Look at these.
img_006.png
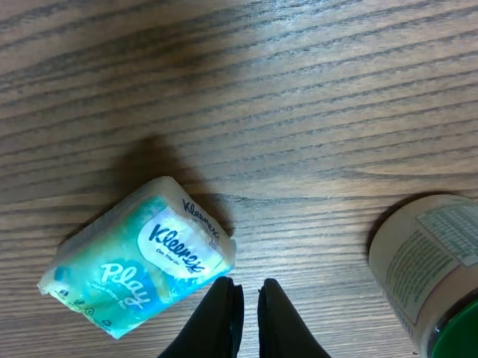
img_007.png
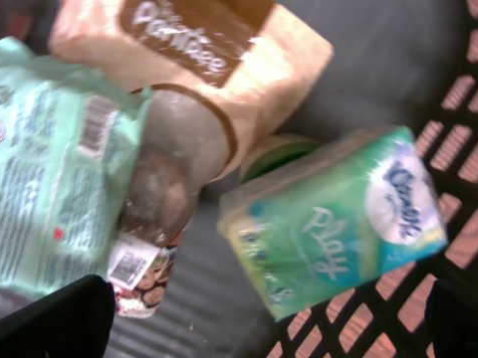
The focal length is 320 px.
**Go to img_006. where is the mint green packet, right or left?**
left

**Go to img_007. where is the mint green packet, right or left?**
left

